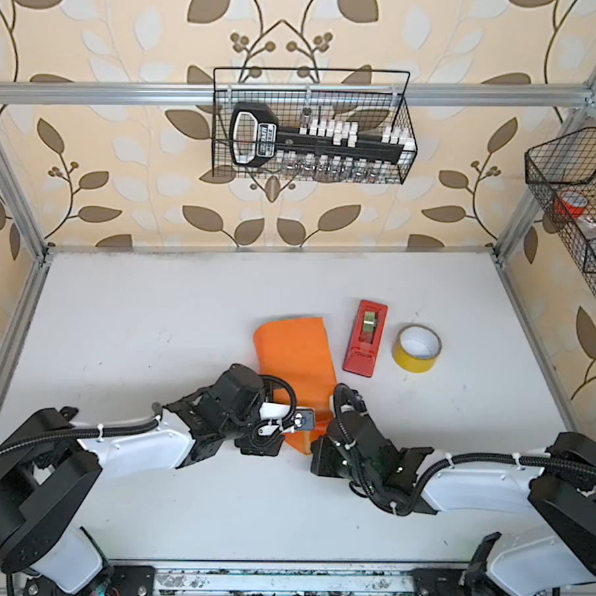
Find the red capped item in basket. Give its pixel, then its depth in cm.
(569, 202), 89.1 cm
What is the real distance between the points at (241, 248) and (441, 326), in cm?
52.0
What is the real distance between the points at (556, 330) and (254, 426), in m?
0.75
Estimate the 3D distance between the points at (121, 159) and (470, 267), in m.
0.88
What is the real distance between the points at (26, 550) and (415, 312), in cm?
90.9
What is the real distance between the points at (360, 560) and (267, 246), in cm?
74.3
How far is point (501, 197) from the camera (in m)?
1.14
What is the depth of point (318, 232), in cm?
122.5
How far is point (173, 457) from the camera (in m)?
0.61
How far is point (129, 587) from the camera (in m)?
0.76
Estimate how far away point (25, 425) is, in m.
0.49
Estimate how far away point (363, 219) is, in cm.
118.0
